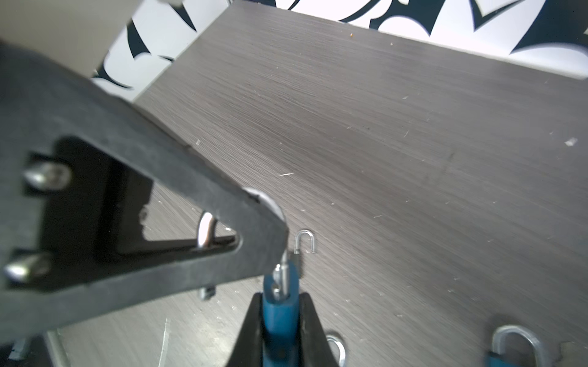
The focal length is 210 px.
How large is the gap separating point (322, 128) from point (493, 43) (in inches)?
12.35

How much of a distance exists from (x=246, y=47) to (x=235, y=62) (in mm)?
50

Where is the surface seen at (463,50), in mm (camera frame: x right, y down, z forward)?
(309, -213, 346)

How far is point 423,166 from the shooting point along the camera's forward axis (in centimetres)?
28.2

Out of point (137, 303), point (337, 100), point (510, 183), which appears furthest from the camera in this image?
point (337, 100)

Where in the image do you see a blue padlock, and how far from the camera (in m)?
[280, 321], 0.073 m

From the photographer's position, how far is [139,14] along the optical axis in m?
0.480

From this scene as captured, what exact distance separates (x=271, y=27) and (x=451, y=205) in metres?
0.500

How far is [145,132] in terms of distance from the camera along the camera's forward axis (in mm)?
53

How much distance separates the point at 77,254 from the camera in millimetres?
60

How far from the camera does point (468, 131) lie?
0.946ft

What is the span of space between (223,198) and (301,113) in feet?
1.093

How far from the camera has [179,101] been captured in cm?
45.1

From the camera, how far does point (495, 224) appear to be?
0.781 ft

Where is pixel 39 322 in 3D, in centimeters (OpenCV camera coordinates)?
(-5.9, 3.1, 5.0)

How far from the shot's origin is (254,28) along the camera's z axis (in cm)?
50.0

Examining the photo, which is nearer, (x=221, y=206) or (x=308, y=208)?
(x=221, y=206)

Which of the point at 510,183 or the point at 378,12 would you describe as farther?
the point at 378,12
